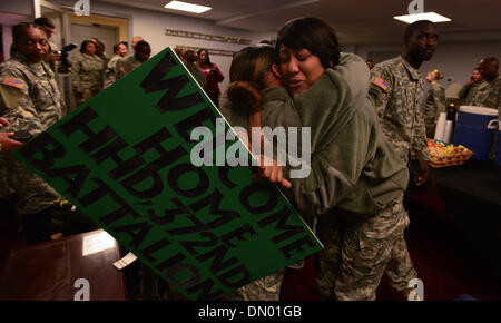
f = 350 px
Camera distance of the wicker basket seen at (451, 159)? Round it. Approx. 2.6 m
